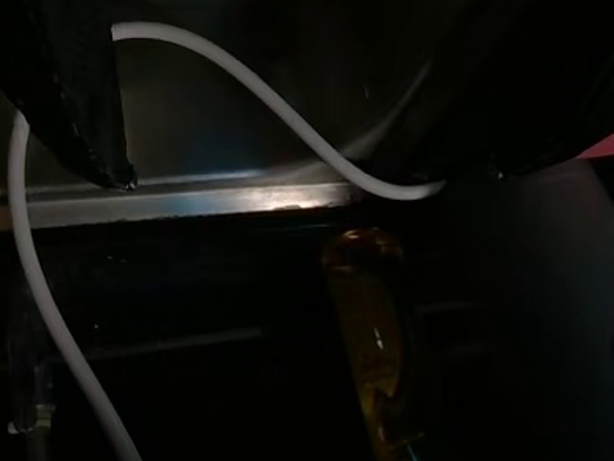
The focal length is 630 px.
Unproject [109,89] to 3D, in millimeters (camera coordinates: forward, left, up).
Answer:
(92, 29, 21)

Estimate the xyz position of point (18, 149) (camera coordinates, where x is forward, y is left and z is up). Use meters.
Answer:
(0.334, 0.158, 0.044)

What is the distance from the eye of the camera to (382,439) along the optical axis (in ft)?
1.508

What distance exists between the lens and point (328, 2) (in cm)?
45.6

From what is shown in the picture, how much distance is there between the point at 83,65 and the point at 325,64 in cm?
37.8

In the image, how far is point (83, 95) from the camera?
0.274 ft

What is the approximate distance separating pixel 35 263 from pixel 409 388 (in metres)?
0.286

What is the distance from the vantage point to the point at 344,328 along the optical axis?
504 mm

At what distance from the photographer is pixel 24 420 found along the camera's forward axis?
0.331m

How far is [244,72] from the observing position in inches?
13.91

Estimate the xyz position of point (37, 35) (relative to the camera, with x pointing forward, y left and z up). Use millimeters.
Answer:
(70, 31, 22)

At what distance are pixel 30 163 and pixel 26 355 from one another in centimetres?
11.4

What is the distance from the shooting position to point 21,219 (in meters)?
0.317

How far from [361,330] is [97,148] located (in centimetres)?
41.9

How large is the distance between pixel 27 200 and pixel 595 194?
364 millimetres

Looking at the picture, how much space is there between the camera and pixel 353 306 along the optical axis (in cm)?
50.1

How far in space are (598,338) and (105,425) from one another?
285 millimetres

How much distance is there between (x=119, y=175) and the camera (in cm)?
10.5
